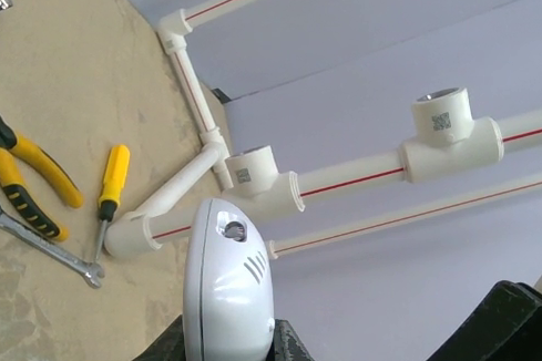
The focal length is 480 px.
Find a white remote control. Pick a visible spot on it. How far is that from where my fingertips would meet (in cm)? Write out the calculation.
Where the fingertips would meet: at (235, 327), depth ≈ 14.8 cm
White remote control: at (226, 312), depth ≈ 9.8 cm
Forward = object depth - fingertip depth = 9.8 - 14.8 = -5.0 cm
Right of the fingertips ≈ 0.1 cm
Down from the fingertips ≈ -1.1 cm
Straight-line distance = √(forward² + right² + down²) = √((-5.0)² + 0.1² + (-1.1)²) = 5.1 cm
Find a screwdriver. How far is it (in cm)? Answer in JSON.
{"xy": [110, 184], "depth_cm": 44.8}
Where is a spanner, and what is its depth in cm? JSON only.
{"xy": [33, 236], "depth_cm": 34.7}
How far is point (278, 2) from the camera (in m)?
0.732
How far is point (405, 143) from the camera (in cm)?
34.4
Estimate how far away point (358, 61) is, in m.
0.918
